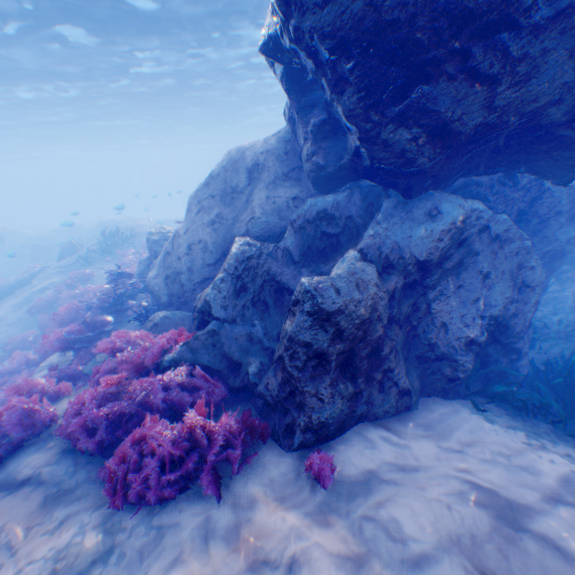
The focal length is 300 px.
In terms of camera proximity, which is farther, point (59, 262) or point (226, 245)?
point (59, 262)

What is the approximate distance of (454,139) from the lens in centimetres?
438

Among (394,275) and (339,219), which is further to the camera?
(339,219)

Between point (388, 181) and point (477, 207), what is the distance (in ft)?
5.84

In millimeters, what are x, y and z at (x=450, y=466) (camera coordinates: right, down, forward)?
(2141, 2348, 3936)

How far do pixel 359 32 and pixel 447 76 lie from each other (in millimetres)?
1300

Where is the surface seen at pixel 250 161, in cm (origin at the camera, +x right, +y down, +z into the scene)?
(-97, -331, 779)

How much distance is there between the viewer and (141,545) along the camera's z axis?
312 centimetres

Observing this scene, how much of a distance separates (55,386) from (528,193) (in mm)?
11424

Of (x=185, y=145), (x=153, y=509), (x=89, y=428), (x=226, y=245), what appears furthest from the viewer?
(x=185, y=145)

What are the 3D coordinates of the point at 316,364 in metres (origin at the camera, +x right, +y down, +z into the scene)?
(0.42, 1.12, 4.32)

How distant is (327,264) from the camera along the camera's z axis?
241 inches

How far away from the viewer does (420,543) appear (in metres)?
2.89

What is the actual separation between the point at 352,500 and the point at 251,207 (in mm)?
5998

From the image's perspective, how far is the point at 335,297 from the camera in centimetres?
416

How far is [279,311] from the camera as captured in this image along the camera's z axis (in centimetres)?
575

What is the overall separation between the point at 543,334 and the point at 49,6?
21488 mm

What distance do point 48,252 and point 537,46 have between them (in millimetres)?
33096

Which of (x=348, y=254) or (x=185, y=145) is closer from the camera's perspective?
(x=348, y=254)

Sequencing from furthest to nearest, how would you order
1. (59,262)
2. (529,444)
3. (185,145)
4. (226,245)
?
(185,145), (59,262), (226,245), (529,444)

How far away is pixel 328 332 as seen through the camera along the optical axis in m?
4.22

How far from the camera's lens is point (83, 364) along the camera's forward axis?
288 inches

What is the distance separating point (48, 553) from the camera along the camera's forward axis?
3.17 metres
